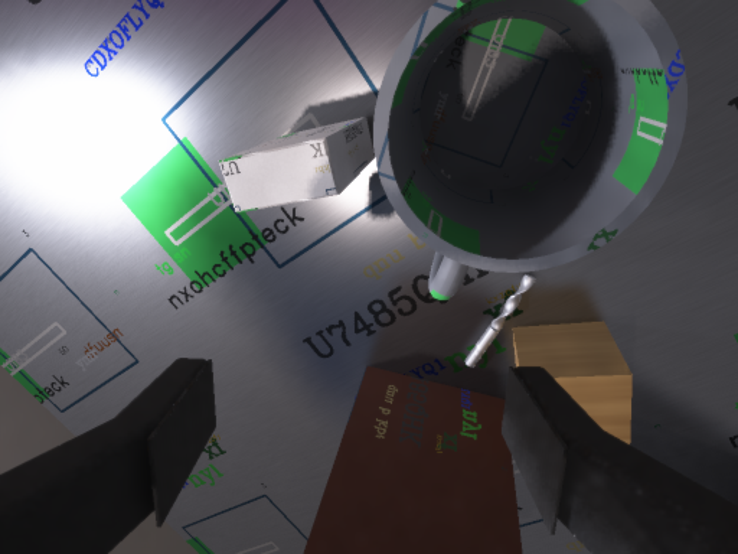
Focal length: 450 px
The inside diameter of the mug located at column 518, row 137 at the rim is 7.5 cm.
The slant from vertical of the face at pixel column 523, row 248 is 0 deg.
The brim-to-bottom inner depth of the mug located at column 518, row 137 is 8.4 cm.
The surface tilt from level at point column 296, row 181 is 0 deg.
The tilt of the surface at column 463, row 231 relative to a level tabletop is 90 deg.
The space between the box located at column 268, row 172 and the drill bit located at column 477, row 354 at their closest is 9.6 cm.
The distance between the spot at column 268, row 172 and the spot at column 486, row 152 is 10.5 cm.
